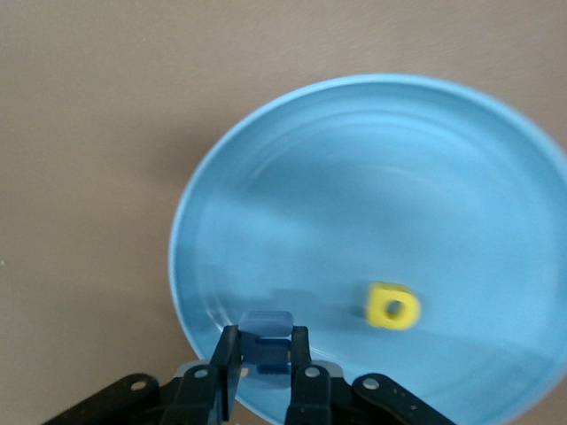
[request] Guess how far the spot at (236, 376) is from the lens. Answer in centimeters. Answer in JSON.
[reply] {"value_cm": 14.4}
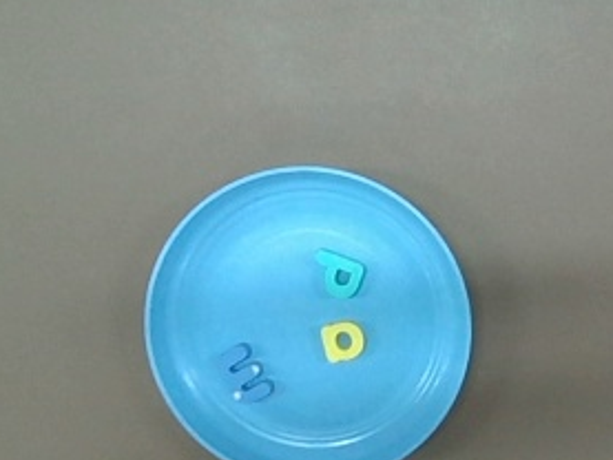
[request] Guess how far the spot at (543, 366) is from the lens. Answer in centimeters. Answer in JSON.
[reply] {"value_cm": 52.7}
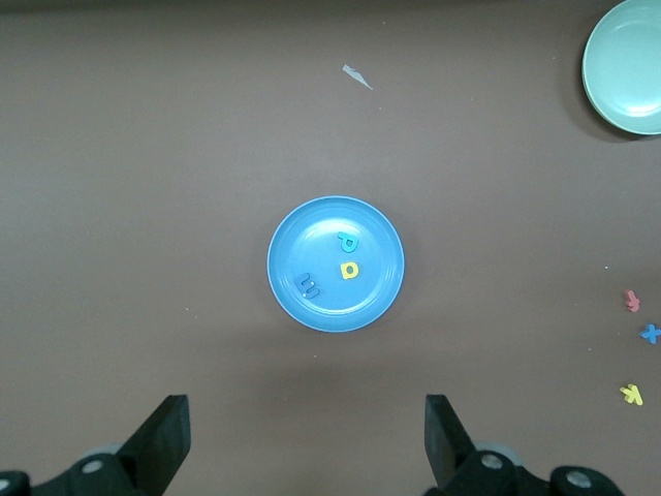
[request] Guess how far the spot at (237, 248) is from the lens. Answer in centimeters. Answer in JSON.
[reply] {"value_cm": 60.2}
